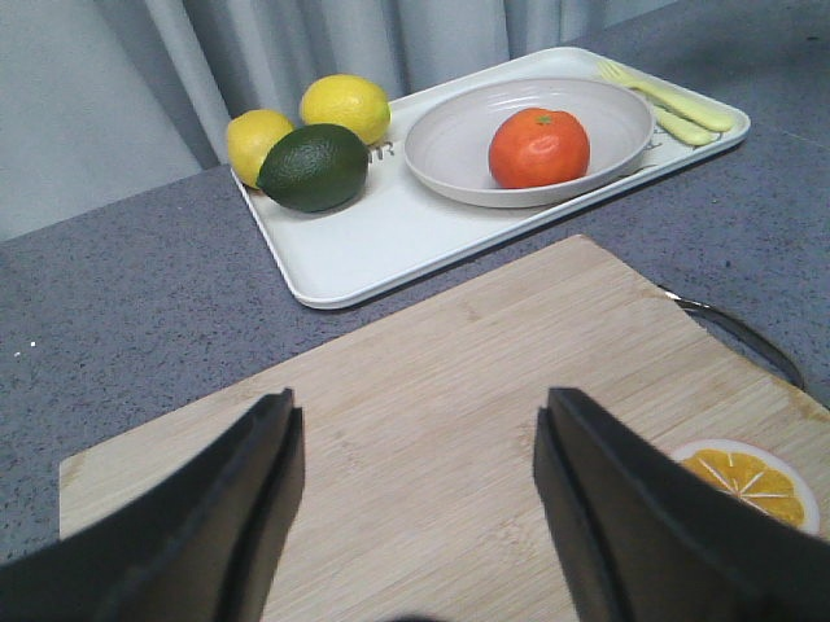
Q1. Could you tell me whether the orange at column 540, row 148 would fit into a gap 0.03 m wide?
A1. no

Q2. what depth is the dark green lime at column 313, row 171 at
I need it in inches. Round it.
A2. Looks like 18 in.

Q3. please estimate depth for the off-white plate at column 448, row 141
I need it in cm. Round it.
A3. Estimated at 57 cm.

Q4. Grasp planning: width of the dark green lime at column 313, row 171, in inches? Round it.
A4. The dark green lime at column 313, row 171: about 3 in.

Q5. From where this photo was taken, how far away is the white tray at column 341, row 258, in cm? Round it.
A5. 45 cm or so.

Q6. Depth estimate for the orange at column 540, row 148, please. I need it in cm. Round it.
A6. The orange at column 540, row 148 sits about 43 cm away.

